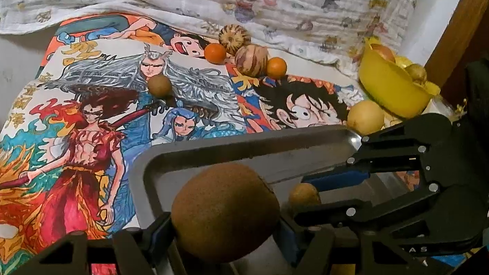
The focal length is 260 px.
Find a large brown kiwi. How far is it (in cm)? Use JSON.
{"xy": [225, 211], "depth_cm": 12.8}
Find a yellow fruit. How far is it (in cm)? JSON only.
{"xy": [365, 118], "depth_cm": 31.9}
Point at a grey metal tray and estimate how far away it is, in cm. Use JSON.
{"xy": [281, 156], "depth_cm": 26.3}
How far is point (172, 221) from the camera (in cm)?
14.0
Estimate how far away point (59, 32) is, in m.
0.303
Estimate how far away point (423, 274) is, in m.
0.053
